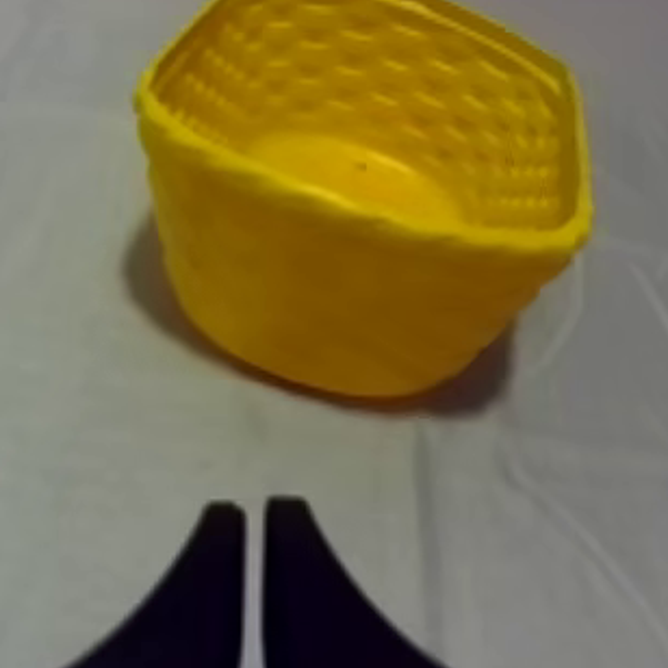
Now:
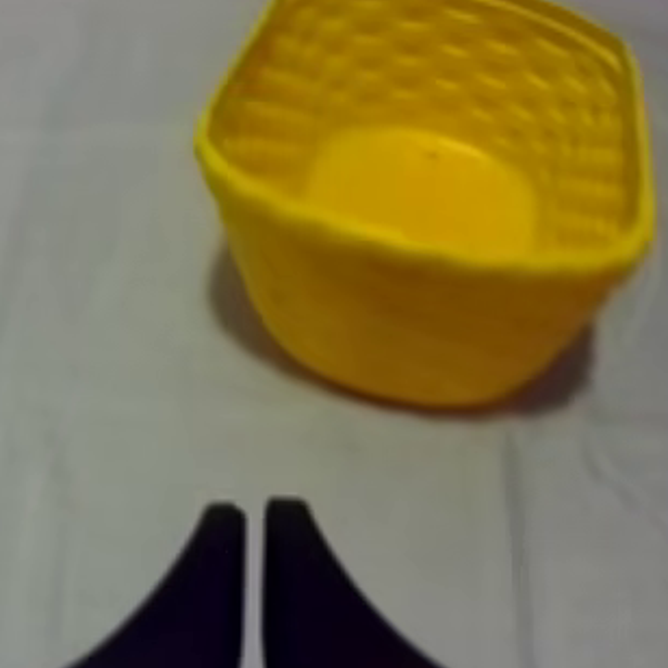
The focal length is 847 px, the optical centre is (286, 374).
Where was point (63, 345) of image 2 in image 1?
out of view
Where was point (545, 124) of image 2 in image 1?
[477, 146]
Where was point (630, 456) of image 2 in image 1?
[546, 468]
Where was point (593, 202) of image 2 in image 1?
[523, 215]
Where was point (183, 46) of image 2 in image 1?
[122, 42]
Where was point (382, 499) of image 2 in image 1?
[289, 485]
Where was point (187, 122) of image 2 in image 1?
[119, 109]
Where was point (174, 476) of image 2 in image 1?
[71, 439]
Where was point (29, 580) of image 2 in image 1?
out of view
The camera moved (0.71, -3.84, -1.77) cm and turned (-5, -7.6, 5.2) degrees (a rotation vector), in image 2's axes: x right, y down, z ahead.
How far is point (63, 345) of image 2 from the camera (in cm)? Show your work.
Match in image 1: out of view, so can't triangulate
Depth: about 37.4 cm
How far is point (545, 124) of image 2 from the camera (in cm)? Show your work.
Match in image 1: (477, 146)
Lens distortion: too large to triangulate
Depth: about 43.9 cm
